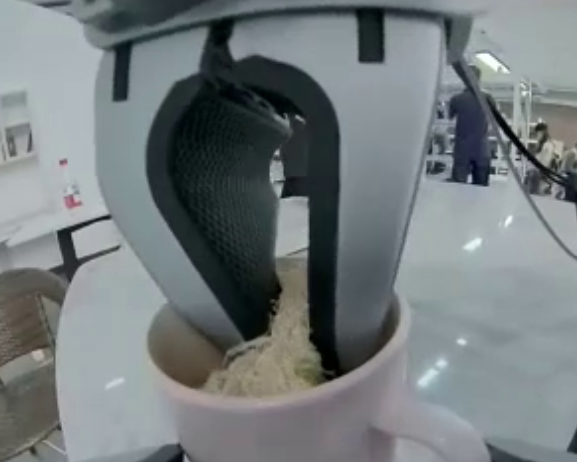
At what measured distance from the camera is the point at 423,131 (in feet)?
0.243

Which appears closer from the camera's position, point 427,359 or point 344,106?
point 344,106

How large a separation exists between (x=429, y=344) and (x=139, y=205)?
8.14 inches

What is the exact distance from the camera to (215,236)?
0.103m

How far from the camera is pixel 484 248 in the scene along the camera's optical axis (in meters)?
0.372

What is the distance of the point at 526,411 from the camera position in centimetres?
12.3

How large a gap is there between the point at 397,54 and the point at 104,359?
28.0cm

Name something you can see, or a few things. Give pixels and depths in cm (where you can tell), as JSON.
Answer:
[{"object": "scrubber", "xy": [264, 367], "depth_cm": 7.2}, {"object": "pale pink cup", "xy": [276, 461]}]

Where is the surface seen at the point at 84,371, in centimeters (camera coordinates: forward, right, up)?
(20.5, -17.1, -10.6)

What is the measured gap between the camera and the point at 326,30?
0.075m

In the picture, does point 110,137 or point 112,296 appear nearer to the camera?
point 110,137

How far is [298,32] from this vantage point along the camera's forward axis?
0.077m

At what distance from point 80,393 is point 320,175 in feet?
0.758

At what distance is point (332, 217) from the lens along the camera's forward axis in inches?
3.29

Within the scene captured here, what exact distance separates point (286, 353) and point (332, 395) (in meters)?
0.036

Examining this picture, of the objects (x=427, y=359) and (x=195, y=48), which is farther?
(x=427, y=359)

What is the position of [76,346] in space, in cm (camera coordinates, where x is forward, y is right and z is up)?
(24.5, -20.7, -10.0)

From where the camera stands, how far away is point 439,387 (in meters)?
0.156
